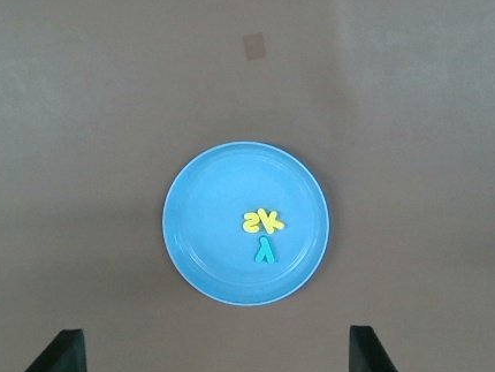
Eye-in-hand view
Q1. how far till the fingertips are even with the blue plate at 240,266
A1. 382 mm

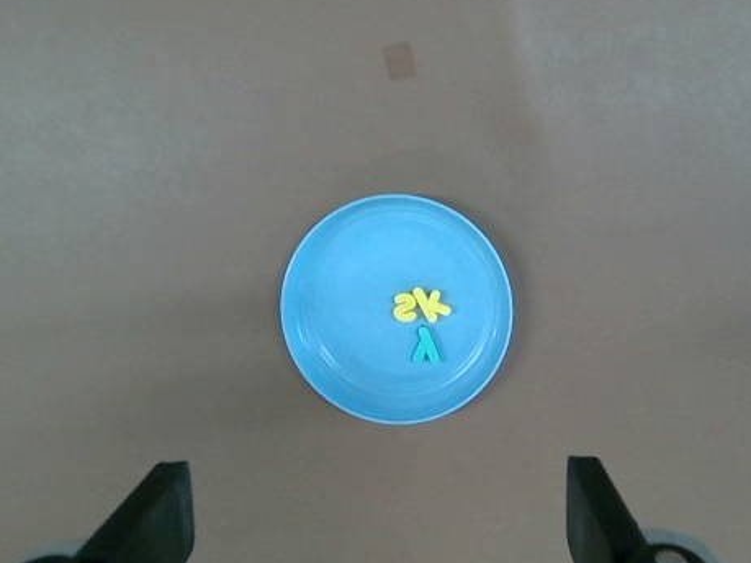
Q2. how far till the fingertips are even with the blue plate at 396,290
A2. 389 mm

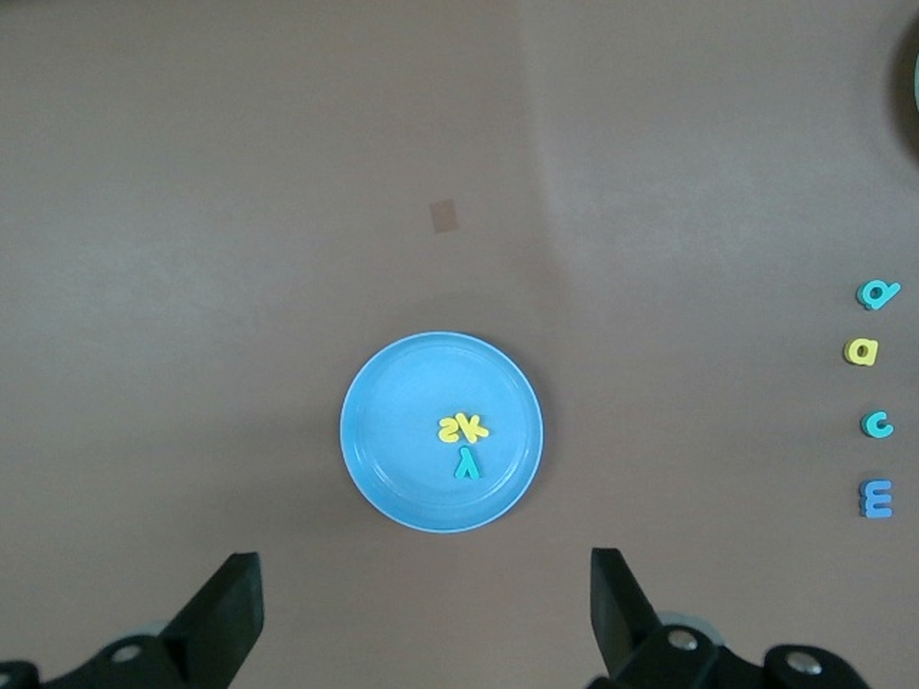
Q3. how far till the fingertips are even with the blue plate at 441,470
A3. 389 mm

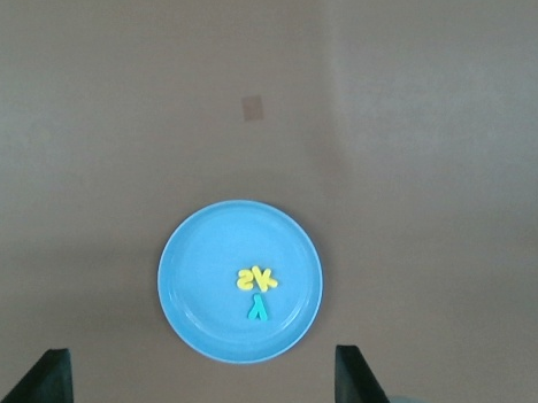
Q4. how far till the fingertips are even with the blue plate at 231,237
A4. 385 mm

